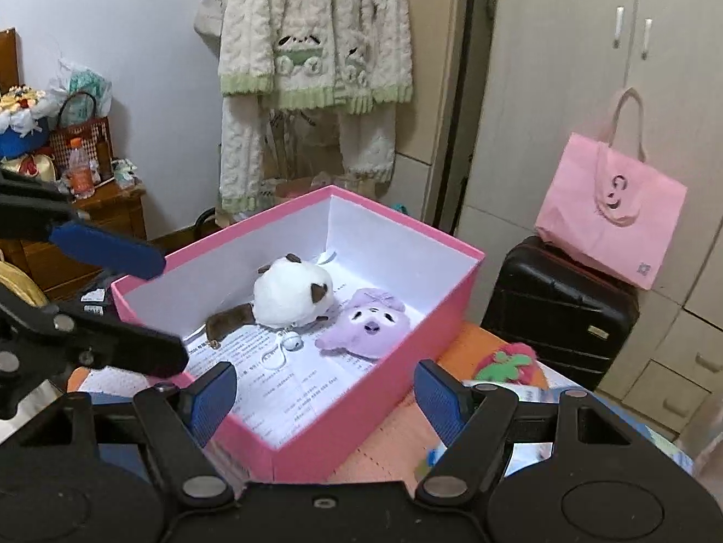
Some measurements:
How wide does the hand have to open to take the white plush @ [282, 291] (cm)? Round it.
8 cm
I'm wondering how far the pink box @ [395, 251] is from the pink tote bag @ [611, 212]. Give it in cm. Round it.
62 cm
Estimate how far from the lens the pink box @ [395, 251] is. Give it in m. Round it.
0.45 m
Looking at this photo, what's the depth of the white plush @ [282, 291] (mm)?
395 mm
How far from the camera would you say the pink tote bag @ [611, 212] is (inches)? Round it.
28 in
